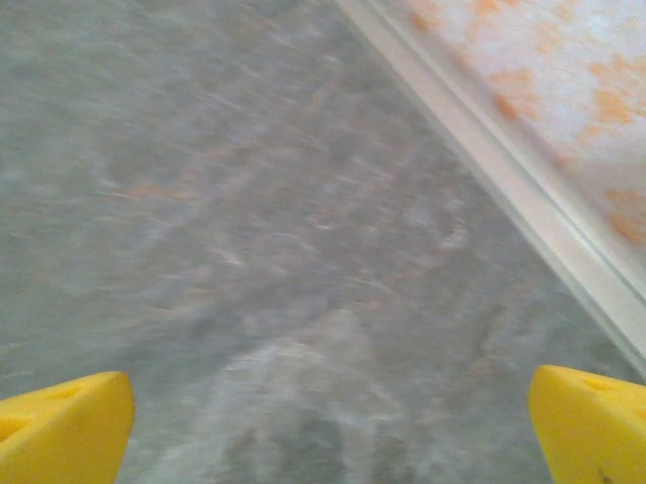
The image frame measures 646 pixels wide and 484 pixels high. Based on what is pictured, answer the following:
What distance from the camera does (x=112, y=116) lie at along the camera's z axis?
0.917 feet

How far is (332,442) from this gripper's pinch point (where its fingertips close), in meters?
0.114

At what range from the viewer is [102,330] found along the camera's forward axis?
0.684 feet

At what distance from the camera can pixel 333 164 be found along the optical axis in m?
0.268

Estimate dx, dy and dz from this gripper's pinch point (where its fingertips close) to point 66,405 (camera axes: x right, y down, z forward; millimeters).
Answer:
(-50, -3, -19)

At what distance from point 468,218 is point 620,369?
0.115 m

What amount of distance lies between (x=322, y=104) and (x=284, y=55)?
61 mm

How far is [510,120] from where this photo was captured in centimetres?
36.1

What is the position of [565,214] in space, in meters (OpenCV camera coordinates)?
(0.166, -0.017, 0.273)

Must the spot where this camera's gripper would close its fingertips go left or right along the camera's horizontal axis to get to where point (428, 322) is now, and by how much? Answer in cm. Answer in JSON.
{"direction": "right", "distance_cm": 5.6}

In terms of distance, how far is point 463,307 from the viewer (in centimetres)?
22.3

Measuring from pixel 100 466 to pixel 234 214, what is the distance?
0.575ft

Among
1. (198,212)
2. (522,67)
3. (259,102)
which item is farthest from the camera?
(522,67)

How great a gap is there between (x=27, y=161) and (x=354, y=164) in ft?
0.712

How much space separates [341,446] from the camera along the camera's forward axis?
188 millimetres

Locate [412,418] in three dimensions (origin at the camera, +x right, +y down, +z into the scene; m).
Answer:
(0.042, 0.090, 0.195)

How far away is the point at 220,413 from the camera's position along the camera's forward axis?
0.630 feet

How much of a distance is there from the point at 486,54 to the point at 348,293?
0.273 metres

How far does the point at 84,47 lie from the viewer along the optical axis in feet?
1.025

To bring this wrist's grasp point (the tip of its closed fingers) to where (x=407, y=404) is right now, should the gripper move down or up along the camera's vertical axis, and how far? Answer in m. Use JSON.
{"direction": "down", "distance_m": 0.049}

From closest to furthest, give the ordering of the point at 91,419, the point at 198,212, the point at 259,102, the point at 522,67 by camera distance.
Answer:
the point at 91,419, the point at 198,212, the point at 259,102, the point at 522,67

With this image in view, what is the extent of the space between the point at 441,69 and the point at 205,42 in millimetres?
202

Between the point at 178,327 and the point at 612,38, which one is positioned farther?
the point at 612,38

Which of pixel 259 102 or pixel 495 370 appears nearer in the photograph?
pixel 495 370

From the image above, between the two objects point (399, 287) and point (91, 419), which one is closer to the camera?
point (91, 419)

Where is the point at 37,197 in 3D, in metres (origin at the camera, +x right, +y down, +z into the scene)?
(-0.182, -0.026, 0.246)

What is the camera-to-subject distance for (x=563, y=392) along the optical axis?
81 millimetres
